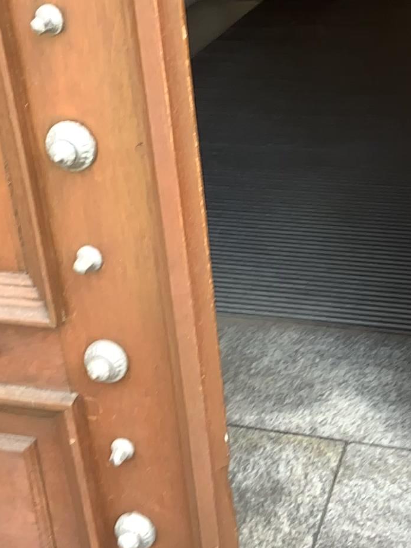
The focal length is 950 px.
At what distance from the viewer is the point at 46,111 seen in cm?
113

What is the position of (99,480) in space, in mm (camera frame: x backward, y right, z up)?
(-1408, -151, -297)

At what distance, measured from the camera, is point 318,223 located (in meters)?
3.37

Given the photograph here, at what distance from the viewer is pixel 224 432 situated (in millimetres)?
2334

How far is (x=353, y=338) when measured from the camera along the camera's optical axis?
2.66m

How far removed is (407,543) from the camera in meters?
1.97

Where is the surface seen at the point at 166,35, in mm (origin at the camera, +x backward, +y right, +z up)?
(-999, -41, 253)

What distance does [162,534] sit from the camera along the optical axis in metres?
1.42

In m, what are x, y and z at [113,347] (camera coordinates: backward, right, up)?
(-1.28, -0.12, -0.10)

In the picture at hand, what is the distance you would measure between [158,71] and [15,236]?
348mm

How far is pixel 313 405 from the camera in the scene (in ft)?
7.91

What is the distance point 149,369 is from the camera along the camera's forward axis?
1280 millimetres

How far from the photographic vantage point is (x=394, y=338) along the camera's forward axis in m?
2.65
